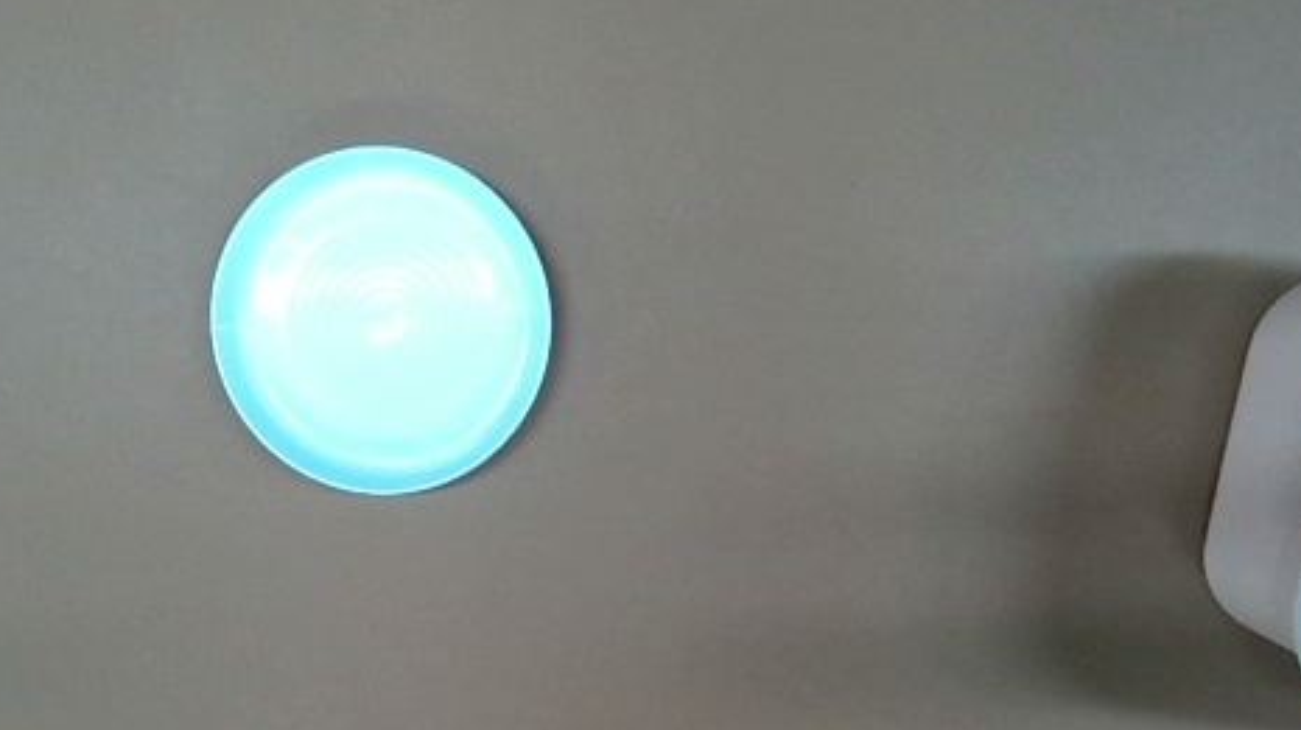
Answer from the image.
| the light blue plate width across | 18.4 cm |
